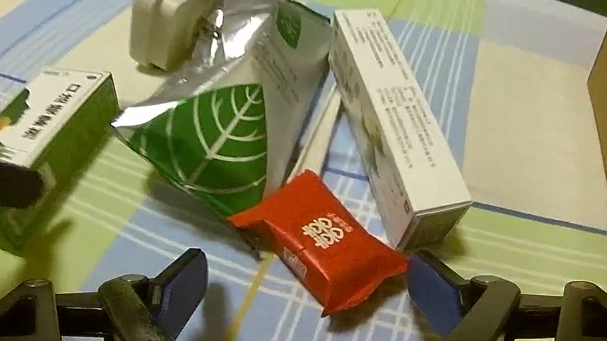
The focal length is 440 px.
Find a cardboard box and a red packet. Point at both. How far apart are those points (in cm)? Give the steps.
Cardboard box: pixel (418, 187), depth ≈ 16.3 cm
Red packet: pixel (341, 264), depth ≈ 15.9 cm
Difference across the image ≈ 4.1 cm
Depth difference = 16.3 − 15.9 = 0.4 cm
Total distance = √(difference across the image² + depth difference²) = √(4.1² + 0.4²) = 4.1 cm
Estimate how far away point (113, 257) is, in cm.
17.7
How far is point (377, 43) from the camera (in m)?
0.210
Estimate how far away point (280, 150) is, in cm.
20.8
